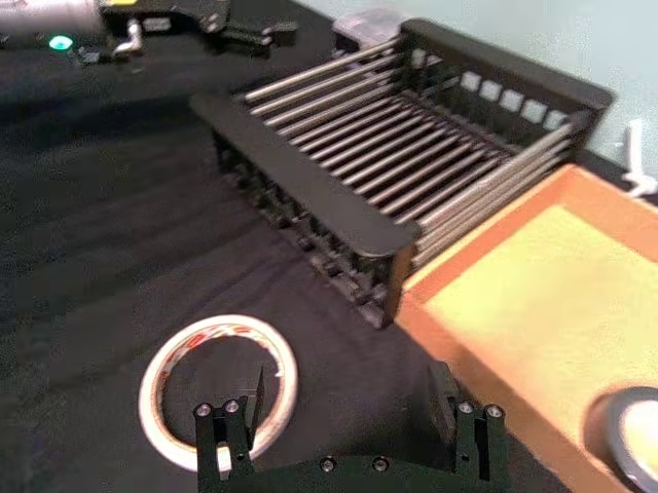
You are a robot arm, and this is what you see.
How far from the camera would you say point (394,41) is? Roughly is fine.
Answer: 0.40 metres.
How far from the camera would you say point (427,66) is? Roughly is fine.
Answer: 0.42 metres.
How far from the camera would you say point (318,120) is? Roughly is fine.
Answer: 0.40 metres.
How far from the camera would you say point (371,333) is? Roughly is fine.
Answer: 0.27 metres.
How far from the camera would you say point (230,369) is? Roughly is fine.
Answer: 0.26 metres.
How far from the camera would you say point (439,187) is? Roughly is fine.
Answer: 0.36 metres.
